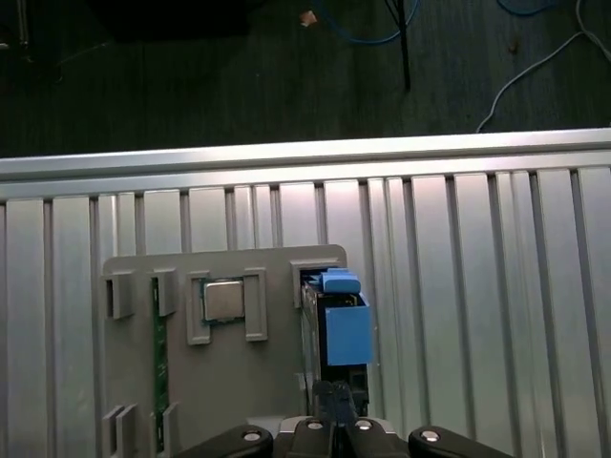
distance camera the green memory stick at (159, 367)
about 28.9 cm

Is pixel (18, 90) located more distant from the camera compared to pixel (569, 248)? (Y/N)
Y

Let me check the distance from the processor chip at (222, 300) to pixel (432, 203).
about 19.8 cm

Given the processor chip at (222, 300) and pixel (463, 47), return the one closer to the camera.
the processor chip at (222, 300)

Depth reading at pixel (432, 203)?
about 33.3 cm

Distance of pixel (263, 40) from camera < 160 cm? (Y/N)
Y

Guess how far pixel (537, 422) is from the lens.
about 32.1 cm

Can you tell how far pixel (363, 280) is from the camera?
about 32.5 cm

